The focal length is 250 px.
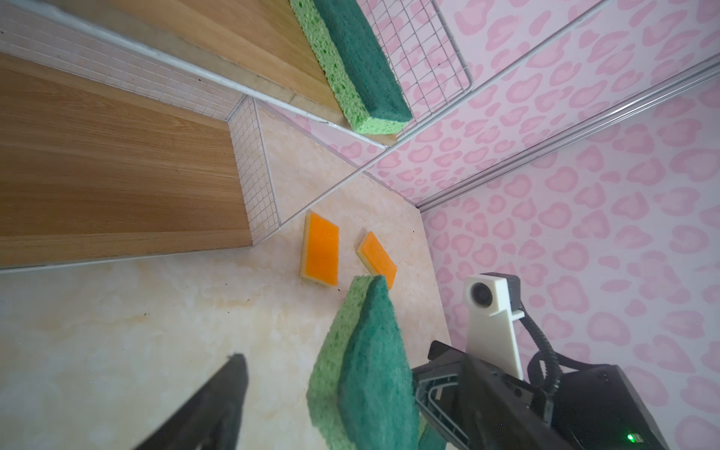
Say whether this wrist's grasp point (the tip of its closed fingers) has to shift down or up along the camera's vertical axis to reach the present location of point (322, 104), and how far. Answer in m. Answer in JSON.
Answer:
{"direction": "up", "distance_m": 0.119}

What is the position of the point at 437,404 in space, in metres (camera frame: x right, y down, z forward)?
(0.072, 0.138, 0.207)

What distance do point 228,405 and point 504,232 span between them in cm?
86.9

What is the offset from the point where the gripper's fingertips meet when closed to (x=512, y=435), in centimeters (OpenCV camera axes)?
(4.3, 0.0, -3.0)

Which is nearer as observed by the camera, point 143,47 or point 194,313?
point 143,47

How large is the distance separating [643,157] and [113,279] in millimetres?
1034

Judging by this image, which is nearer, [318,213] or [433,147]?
[318,213]

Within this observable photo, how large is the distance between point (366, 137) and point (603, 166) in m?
0.802

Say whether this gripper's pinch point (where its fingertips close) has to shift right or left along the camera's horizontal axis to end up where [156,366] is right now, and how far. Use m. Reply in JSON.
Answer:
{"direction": "left", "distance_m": 0.189}

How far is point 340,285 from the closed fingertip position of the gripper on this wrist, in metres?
0.388

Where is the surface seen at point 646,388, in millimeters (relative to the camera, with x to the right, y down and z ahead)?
(639, 329, 541)

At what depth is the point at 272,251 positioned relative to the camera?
1.286 feet

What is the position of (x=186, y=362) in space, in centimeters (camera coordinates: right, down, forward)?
(-17.2, 13.6, 26.4)

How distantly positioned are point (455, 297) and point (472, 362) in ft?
2.719

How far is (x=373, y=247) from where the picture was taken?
57.2 cm

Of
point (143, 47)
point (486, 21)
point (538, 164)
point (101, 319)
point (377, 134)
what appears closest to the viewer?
point (143, 47)

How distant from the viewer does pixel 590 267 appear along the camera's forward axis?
635 millimetres

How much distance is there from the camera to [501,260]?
0.767 m

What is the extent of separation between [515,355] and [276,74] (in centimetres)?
25.9

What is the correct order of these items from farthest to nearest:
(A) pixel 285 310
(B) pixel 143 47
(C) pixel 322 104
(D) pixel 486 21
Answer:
1. (D) pixel 486 21
2. (A) pixel 285 310
3. (C) pixel 322 104
4. (B) pixel 143 47

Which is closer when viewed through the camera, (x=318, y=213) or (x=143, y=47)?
(x=143, y=47)

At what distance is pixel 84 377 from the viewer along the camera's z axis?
210 mm

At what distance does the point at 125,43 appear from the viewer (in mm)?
87

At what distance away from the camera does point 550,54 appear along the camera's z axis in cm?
51.0

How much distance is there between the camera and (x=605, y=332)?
1.952 ft

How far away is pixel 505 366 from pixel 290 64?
0.268 meters

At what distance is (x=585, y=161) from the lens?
68.2cm
